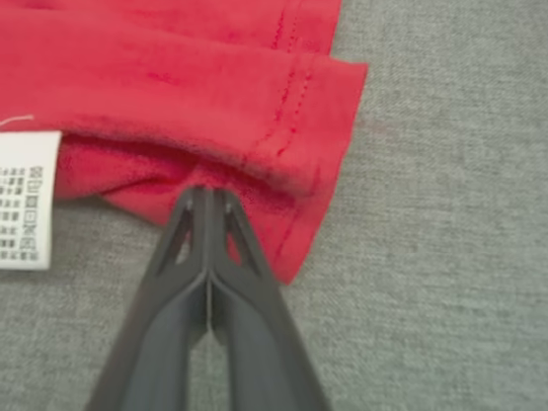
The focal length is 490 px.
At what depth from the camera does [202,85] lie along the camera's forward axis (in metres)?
0.12

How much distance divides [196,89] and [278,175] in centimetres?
3.4

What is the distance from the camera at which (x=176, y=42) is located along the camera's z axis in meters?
0.13

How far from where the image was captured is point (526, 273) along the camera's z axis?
0.13 meters

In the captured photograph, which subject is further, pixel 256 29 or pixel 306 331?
pixel 256 29

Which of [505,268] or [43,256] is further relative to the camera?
[505,268]

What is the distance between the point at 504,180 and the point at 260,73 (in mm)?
70

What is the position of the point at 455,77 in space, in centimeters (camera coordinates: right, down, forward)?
(5.4, -3.9, 15.4)

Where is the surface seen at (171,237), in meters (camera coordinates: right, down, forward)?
(-0.019, 0.006, 0.088)

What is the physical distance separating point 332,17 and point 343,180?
59mm

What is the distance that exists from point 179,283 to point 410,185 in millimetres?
78

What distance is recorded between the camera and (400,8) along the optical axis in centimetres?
16.8

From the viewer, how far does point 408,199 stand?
13.2cm

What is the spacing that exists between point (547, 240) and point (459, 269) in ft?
0.08

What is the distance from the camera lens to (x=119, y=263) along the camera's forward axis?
116mm

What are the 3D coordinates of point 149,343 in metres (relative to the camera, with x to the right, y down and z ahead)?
(-0.017, 0.019, 0.067)

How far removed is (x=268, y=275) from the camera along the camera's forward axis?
0.08m

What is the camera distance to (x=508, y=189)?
0.450 ft

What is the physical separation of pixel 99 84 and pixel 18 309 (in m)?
0.06

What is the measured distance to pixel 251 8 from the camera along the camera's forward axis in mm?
156
